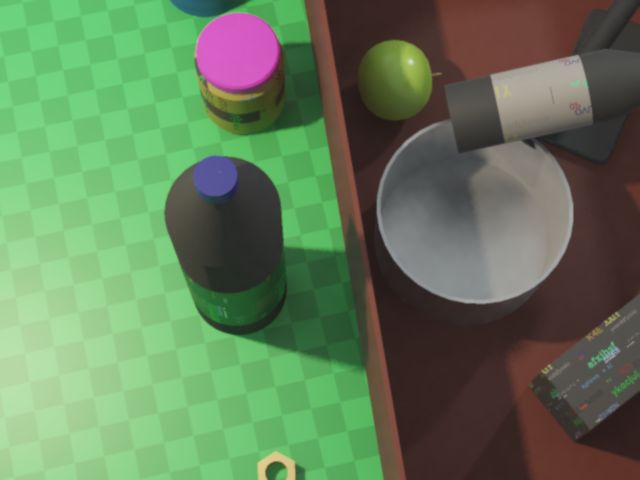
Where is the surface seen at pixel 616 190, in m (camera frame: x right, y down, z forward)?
(0.282, -0.047, 1.183)

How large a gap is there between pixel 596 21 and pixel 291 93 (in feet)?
1.012

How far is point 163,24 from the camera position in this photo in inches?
48.53

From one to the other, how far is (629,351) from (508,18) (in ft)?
1.201

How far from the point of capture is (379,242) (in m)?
1.101

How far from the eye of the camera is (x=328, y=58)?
103.8 centimetres

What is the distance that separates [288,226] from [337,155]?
0.110 meters

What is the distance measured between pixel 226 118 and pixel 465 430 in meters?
0.361

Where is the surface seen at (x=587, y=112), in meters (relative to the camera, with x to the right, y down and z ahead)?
(0.222, -0.106, 1.035)

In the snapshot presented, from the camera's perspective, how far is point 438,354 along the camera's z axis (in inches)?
44.72

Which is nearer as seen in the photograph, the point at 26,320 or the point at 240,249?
the point at 240,249

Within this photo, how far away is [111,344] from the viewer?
3.738 feet

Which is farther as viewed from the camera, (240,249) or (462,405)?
(462,405)

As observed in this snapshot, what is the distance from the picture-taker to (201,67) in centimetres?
110.4

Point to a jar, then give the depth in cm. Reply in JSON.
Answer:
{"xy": [240, 73], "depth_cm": 110.2}

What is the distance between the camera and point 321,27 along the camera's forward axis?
41.92 inches

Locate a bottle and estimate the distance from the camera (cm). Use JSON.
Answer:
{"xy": [229, 242], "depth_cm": 90.2}

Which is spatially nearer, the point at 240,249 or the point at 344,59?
the point at 240,249

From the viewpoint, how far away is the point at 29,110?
1205mm
